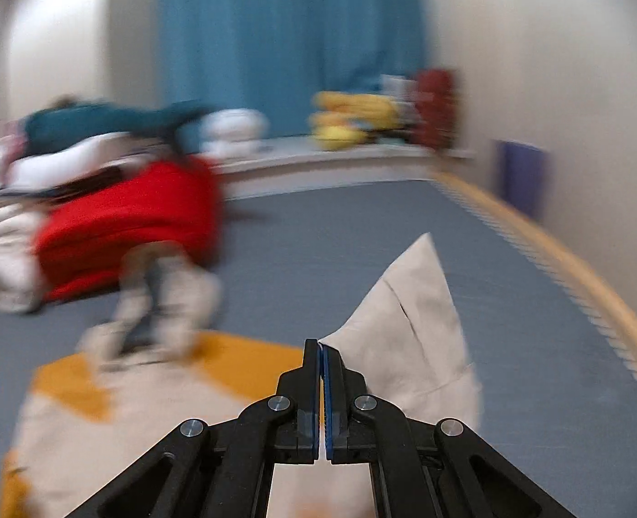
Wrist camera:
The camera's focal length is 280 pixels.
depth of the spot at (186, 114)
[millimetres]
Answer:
571
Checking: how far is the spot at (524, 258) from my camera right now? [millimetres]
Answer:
566
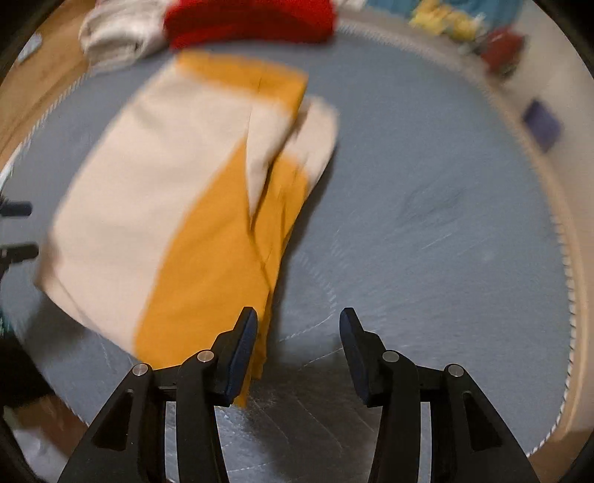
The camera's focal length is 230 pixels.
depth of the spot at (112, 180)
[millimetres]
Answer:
166
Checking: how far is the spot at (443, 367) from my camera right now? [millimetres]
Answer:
191
